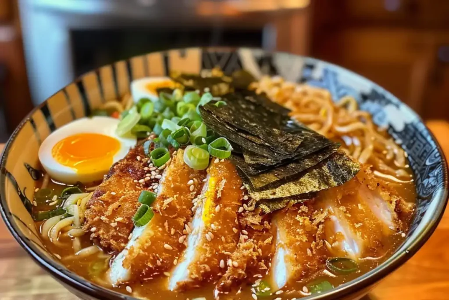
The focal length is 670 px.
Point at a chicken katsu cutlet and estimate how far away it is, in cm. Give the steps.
Position in the image: (161, 227)
Endpoints: (128, 281), (191, 169)
Apparent size = sqrt((191 - 128)**2 + (281 - 169)**2) = 129 px
Real size ~ 6.2 cm
Depth = focal length * real size / apparent size = 670 * 6.2 / 129 = 32.2 cm
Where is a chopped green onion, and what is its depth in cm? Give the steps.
Position in the image: (48, 214)
Endpoints: (33, 218), (65, 210)
Apparent size = sqrt((65 - 33)**2 + (218 - 210)**2) = 33 px
Real size ~ 1.7 cm
Depth = focal length * real size / apparent size = 670 * 1.7 / 33 = 34.5 cm
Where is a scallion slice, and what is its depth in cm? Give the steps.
Position in the image: (341, 265)
Endpoints: (326, 263), (358, 267)
Apparent size = sqrt((358 - 326)**2 + (267 - 263)**2) = 32 px
Real size ~ 1.6 cm
Depth = focal length * real size / apparent size = 670 * 1.6 / 32 = 33.5 cm
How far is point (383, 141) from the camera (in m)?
0.429
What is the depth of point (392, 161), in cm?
41.3
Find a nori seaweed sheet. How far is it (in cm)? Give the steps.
Position in the image: (313, 178)
Endpoints: (253, 198), (359, 164)
Apparent size = sqrt((359 - 253)**2 + (198 - 164)**2) = 111 px
Real size ~ 5.6 cm
Depth = focal length * real size / apparent size = 670 * 5.6 / 111 = 33.8 cm
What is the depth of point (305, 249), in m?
0.325
